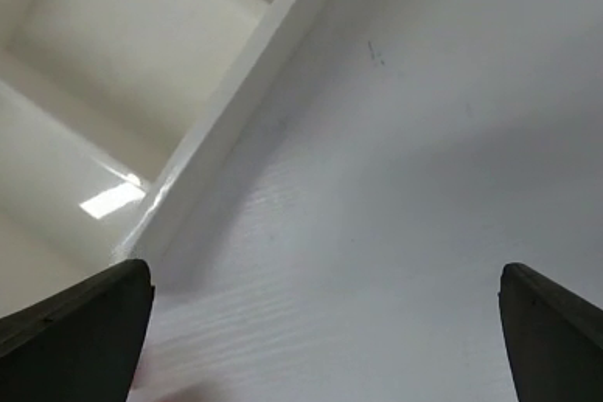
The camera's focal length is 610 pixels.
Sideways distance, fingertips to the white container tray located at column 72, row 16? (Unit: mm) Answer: 134 mm left
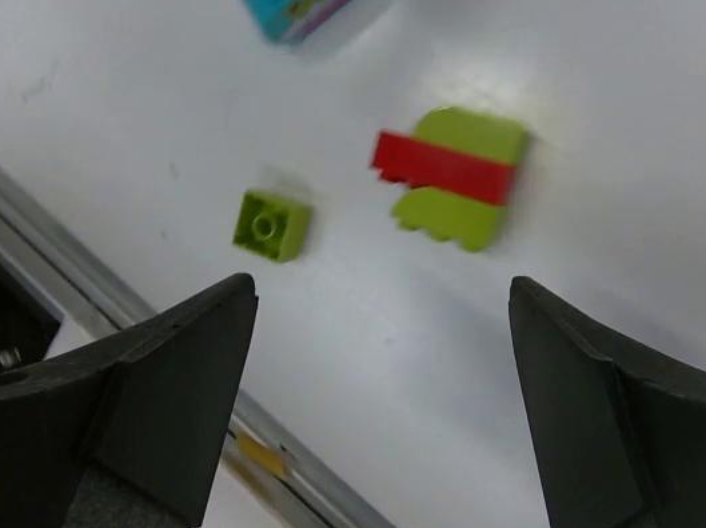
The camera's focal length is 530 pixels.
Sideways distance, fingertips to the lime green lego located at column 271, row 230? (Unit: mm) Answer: 65 mm left
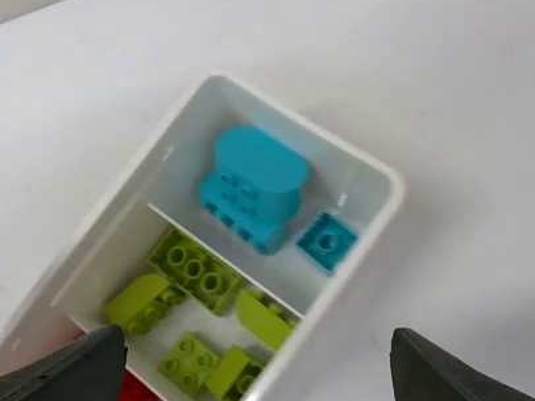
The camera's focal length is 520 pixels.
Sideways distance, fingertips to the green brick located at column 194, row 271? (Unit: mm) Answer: 52 mm left
